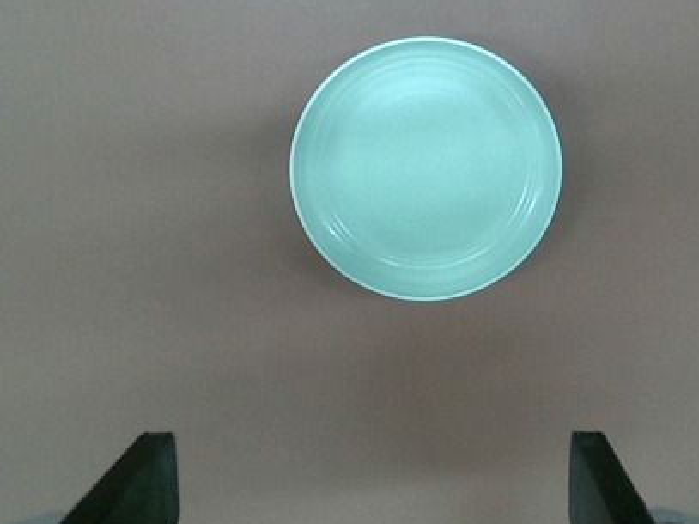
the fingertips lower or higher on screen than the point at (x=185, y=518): higher
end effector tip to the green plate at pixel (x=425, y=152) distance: 14 inches
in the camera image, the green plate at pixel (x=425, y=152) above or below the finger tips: above
